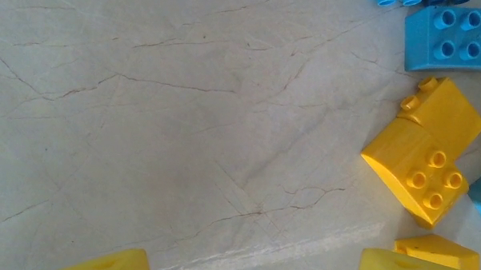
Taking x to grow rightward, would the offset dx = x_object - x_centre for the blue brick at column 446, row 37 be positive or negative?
Positive
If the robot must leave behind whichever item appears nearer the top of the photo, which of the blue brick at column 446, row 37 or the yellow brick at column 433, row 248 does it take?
The yellow brick
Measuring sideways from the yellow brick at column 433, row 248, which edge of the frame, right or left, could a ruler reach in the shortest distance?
Right
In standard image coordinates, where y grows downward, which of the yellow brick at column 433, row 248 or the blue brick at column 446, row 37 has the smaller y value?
The blue brick
